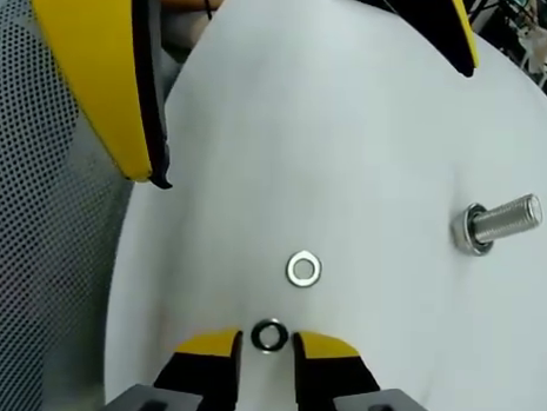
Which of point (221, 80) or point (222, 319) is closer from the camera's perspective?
point (222, 319)

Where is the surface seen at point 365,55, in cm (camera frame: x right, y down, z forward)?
(8.2, -13.2, 18.1)

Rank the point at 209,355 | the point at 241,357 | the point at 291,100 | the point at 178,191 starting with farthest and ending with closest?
the point at 291,100
the point at 178,191
the point at 241,357
the point at 209,355

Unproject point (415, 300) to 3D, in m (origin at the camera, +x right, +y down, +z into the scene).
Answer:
(0.087, 0.055, 0.125)

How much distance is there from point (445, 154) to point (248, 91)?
15.2 centimetres

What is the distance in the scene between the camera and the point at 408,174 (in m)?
0.148

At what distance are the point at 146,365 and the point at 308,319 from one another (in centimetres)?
9.6

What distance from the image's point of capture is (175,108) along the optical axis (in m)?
0.154

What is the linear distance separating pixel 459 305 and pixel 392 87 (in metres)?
0.169

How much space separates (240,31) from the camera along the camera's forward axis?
183 mm

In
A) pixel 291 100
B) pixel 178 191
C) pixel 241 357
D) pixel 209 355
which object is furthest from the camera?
pixel 291 100

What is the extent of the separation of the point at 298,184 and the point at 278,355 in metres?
0.094

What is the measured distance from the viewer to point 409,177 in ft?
0.484

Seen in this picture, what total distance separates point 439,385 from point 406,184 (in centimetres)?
14.1

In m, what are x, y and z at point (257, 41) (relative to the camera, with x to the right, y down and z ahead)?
(-0.011, -0.139, 0.178)

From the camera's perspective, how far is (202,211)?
13.4 centimetres

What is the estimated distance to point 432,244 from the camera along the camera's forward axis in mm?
135

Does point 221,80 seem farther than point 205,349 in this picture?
Yes

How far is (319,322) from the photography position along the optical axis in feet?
0.393

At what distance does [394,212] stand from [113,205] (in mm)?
181

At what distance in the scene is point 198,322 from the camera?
117mm

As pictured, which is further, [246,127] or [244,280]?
[246,127]

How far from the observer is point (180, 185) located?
5.44 inches
